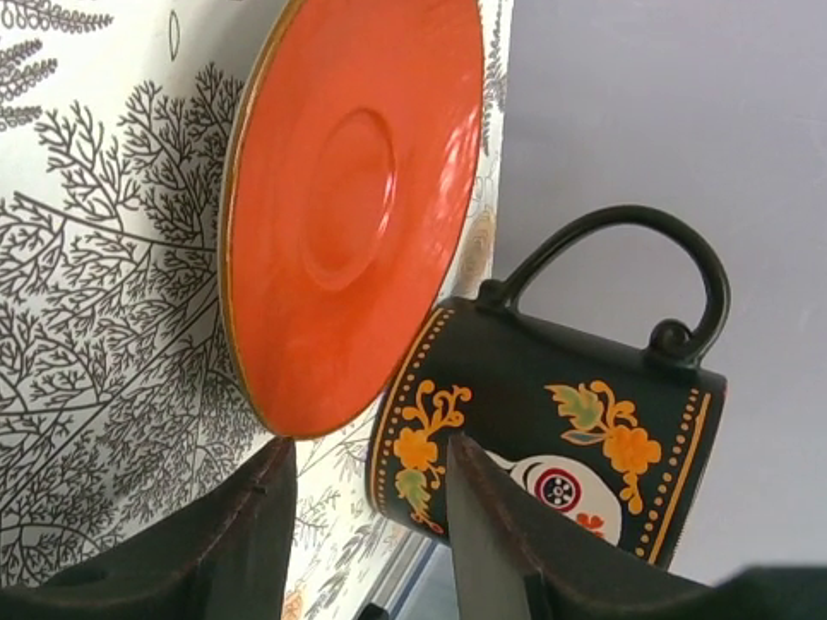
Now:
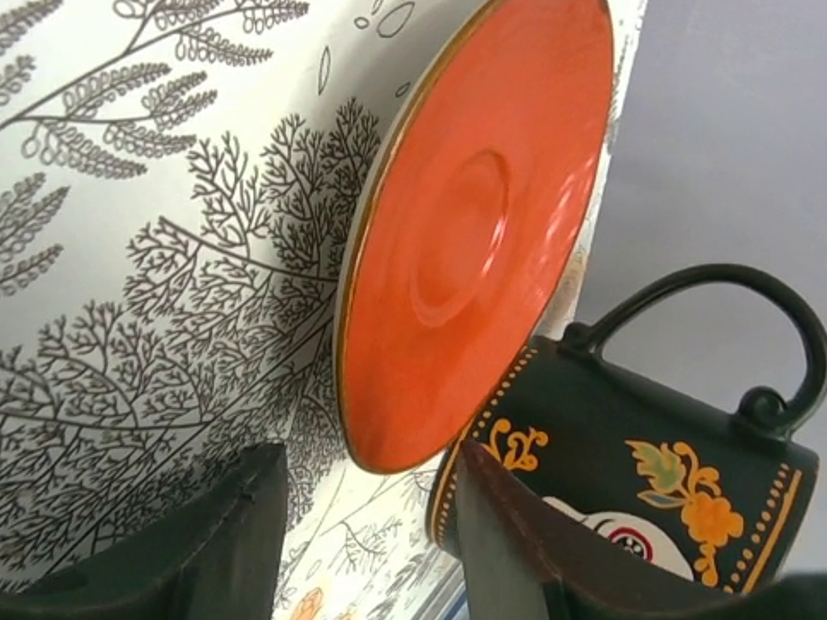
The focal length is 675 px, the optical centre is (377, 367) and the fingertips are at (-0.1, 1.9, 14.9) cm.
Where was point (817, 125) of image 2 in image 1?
[690, 66]
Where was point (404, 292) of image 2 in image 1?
[296, 257]
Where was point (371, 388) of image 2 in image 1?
[273, 357]
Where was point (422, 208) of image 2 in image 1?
[297, 167]
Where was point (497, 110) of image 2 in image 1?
[363, 65]
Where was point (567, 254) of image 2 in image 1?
[464, 209]
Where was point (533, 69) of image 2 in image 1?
[394, 22]
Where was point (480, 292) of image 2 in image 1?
[379, 252]
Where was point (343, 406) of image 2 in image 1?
[244, 378]
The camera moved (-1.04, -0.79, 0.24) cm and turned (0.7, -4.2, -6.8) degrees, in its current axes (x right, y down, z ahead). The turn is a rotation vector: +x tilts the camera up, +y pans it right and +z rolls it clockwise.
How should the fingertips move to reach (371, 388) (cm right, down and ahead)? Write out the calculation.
Match in image 1: (273, 357)
Lens distortion: small
Without the rotation = (273, 357) rotated by (-0.7, 4.2, 6.8) degrees = (324, 356)
Disparity in x = 324 - 371 = -47 px
Pixels from centre = 324 - 377 = -53 px
Depth = (focal length * move right - pixels from centre * move ahead) / disparity = (675 * (-1.04) - (-53) * 0.24) / (-47) = (-702 - (-12.72)) / (-47) = -689.28 / (-47) = 14.7 cm
Right of the camera = (x - centre x) * depth / focal length = (371 - 377) * 14.7 / 675 = -0.1 cm
Down from the camera = (y - centre y) * depth / focal length = (388 - 367) * 14.7 / 675 = 0.5 cm
Offset = (right, down, depth) - fingertips = (-0.1, 0.5, 14.7) - (-0.1, 1.9, 14.9) = (0.0, -1.4, -0.2) cm
If I closed now, would that point be between the fingertips? maybe
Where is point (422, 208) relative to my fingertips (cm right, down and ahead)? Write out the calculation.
Match in image 1: (297, 167)
Lens distortion: small
Without the rotation = (297, 167) rotated by (-0.7, 4.2, 6.8) degrees = (370, 172)
Disparity in x = 370 - 422 = -52 px
Pixels from centre = 370 - 377 = -7 px
Depth = (focal length * move right - pixels from centre * move ahead) / disparity = (675 * (-1.04) - (-7) * 0.24) / (-52) = (-702 - (-1.68)) / (-52) = -700.32 / (-52) = 13.5 cm
Right of the camera = (x - centre x) * depth / focal length = (422 - 377) * 13.5 / 675 = 0.9 cm
Down from the camera = (y - centre y) * depth / focal length = (208 - 367) * 13.5 / 675 = -3.2 cm
Offset = (right, down, depth) - fingertips = (0.9, -3.2, 13.5) - (-0.1, 1.9, 14.9) = (1.0, -5.1, -1.4) cm
If I closed now, would that point be between the fingertips? no
